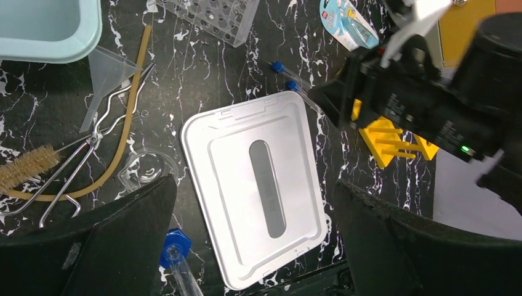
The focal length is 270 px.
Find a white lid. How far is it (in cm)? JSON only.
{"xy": [259, 185], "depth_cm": 42.4}
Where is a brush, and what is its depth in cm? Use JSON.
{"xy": [27, 167], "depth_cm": 28.1}
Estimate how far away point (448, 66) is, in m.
0.491
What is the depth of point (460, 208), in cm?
67.2
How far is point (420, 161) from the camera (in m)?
0.655
